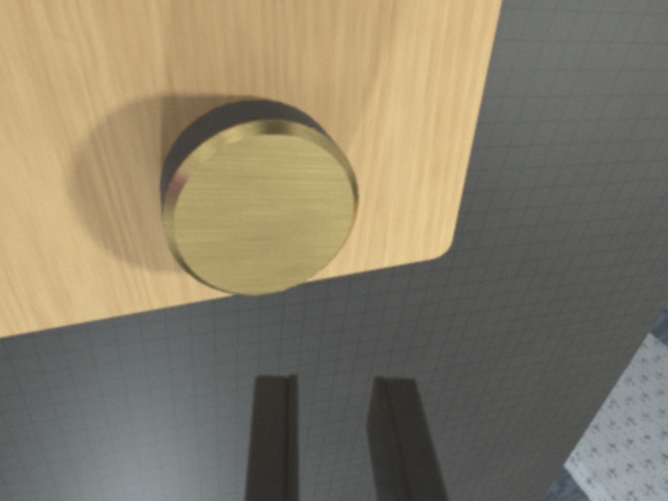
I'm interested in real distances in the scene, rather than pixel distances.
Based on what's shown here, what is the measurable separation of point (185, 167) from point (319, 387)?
7.97 inches

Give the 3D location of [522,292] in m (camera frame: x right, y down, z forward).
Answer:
(0.127, 0.029, 0.347)

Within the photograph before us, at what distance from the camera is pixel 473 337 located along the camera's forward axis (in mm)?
358

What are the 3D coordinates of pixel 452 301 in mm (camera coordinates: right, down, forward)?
(77, 33, 328)

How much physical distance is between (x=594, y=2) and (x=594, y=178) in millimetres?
105

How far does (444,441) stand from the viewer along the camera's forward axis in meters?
0.430

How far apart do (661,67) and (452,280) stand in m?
0.157

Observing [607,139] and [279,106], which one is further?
[607,139]

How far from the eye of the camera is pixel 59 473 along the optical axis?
11.84 inches

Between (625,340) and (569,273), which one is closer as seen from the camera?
(569,273)

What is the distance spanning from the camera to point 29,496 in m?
0.304

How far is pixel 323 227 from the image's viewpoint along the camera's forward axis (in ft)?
0.709

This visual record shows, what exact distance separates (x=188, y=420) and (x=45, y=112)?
209 mm

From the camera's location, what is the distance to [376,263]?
0.287 m

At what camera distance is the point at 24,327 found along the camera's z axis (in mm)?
234

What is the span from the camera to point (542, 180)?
0.293 metres

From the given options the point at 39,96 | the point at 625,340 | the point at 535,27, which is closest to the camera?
the point at 39,96
